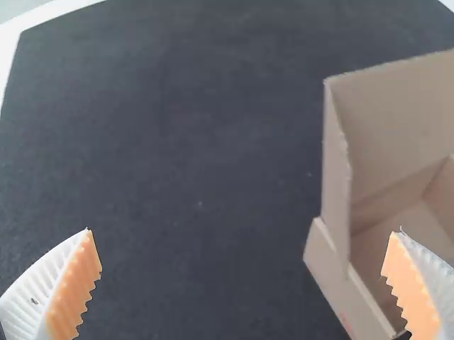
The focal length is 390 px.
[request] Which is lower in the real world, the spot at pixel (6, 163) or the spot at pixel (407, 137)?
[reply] The spot at pixel (6, 163) is lower.
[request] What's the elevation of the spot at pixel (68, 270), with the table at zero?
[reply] Its height is 268 millimeters.
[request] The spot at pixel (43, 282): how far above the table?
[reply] Its height is 272 millimeters.
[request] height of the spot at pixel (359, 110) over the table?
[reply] It's 182 millimeters up.
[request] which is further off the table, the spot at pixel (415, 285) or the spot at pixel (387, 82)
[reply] The spot at pixel (415, 285) is higher.
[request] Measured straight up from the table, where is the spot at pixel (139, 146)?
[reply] It's 0 millimeters up.
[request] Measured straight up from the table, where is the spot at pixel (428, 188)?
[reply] It's 28 millimeters up.
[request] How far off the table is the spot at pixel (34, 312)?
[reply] It's 278 millimeters up.
